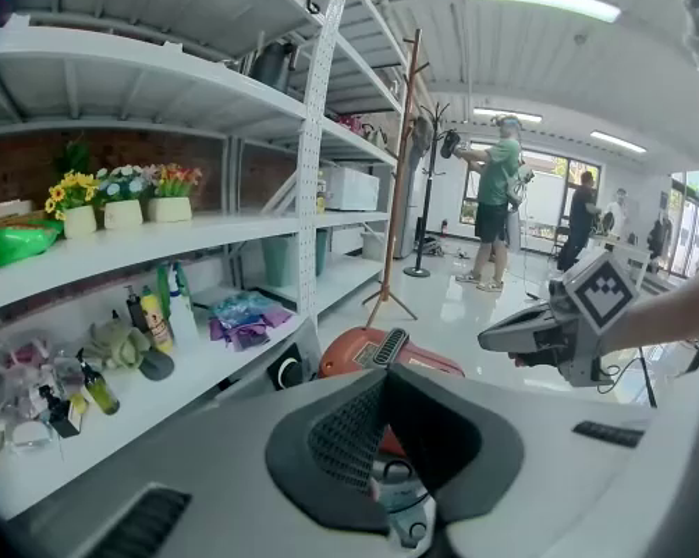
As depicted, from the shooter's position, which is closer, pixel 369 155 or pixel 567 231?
pixel 369 155

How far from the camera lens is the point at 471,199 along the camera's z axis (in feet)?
14.124

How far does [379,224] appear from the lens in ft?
8.155

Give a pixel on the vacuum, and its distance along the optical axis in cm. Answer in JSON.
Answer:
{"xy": [412, 356], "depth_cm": 37.0}

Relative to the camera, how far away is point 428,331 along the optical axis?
114.8cm

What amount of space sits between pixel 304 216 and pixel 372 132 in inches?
35.46

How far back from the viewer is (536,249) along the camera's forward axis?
394.9cm

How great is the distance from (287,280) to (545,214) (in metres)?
5.920

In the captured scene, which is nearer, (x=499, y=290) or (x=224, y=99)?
(x=224, y=99)

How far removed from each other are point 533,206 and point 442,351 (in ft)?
17.442

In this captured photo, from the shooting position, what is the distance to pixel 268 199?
1364mm

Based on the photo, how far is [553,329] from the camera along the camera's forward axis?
166 mm

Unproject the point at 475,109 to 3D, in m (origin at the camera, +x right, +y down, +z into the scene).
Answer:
(1.984, -2.872, 2.459)

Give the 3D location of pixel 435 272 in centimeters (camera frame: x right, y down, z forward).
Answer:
(94.7, -7.3, 219.3)

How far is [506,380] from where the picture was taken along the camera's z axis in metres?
0.757

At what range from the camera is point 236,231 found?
591 mm

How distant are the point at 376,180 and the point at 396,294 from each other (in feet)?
2.893

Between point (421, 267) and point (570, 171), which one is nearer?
point (421, 267)
